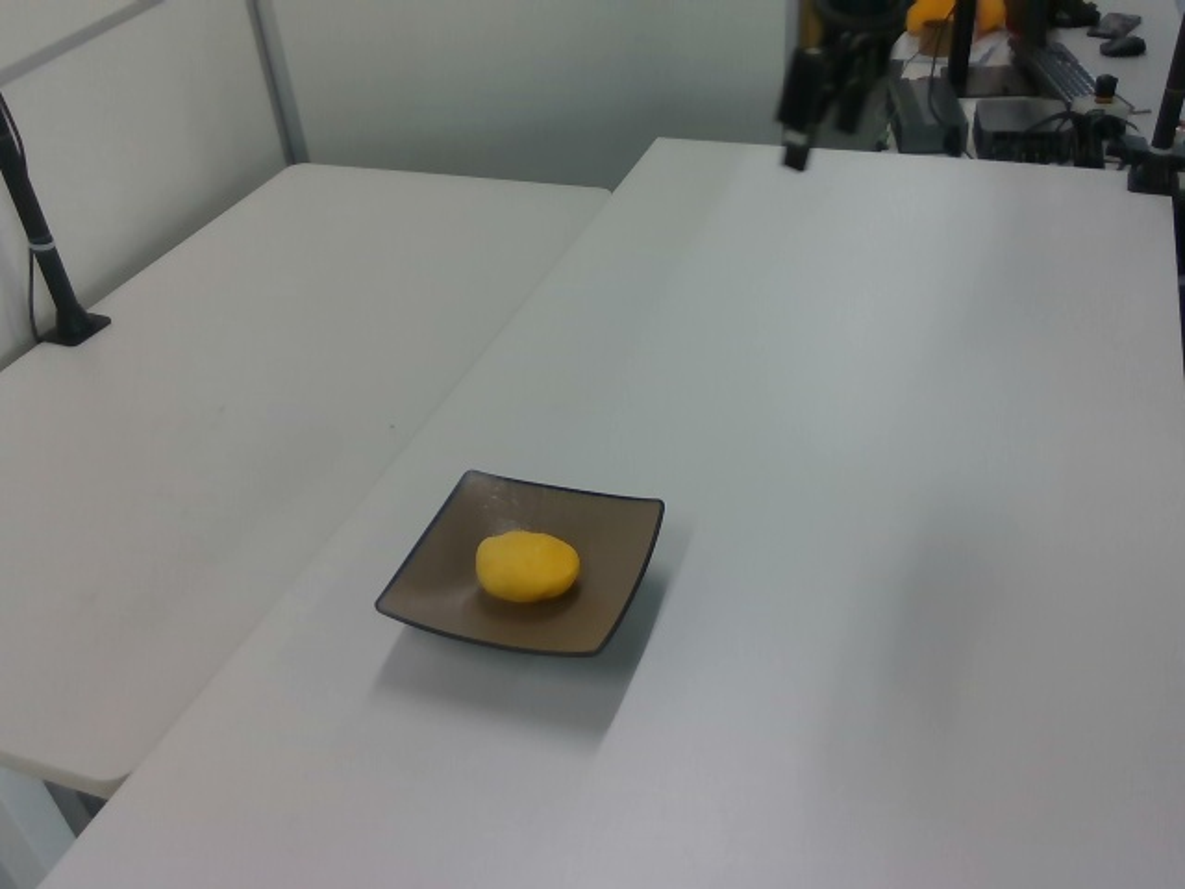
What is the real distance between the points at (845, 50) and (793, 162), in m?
0.093
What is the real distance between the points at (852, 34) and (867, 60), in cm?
5.1
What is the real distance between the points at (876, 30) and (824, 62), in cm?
4.8
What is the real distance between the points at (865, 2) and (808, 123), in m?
0.094
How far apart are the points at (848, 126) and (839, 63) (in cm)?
11.6
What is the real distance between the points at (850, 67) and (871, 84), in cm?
7.5
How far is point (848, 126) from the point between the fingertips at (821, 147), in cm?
4.3
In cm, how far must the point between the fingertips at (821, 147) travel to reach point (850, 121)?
4.4
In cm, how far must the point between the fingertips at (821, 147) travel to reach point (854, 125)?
4.4
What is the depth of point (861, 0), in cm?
83.4
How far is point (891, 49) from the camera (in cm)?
94.3
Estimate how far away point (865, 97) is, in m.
0.956
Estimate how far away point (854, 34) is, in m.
0.861
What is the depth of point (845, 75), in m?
0.880
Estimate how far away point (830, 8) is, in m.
0.850
